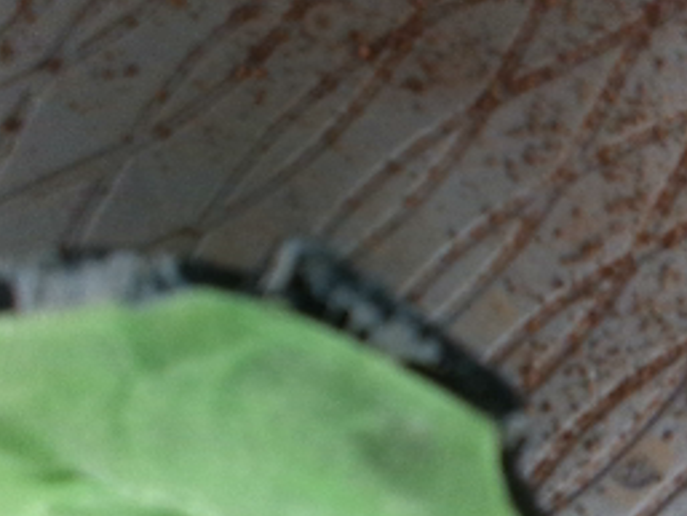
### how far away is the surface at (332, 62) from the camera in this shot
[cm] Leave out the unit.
7.6

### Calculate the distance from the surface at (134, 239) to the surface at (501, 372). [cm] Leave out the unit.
3.6

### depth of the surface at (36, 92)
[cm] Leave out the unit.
7.5

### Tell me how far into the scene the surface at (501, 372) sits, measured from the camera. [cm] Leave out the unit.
7.6

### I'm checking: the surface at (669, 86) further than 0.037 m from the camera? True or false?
True.

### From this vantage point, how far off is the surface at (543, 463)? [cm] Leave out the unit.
7.6

